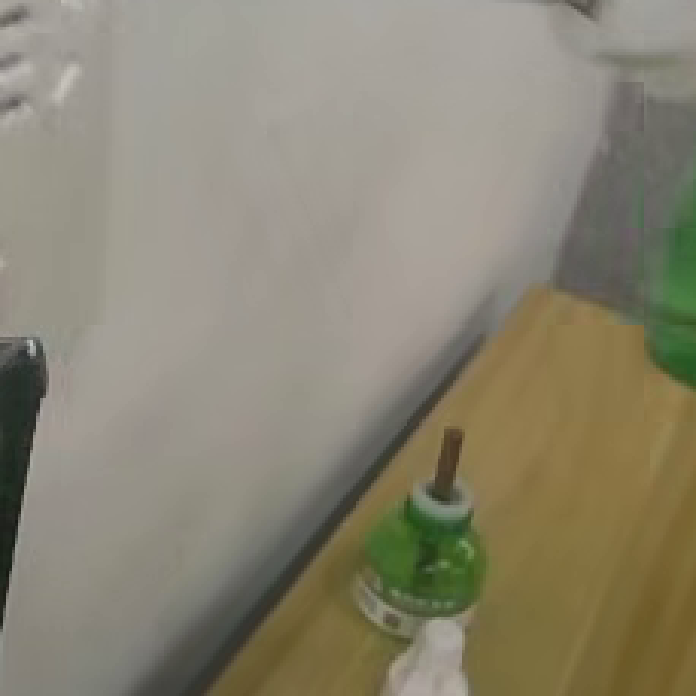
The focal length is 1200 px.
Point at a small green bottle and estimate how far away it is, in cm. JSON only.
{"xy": [423, 572], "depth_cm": 39.4}
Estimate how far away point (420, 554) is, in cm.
39.5
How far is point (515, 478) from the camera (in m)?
0.479
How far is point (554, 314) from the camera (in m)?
0.600
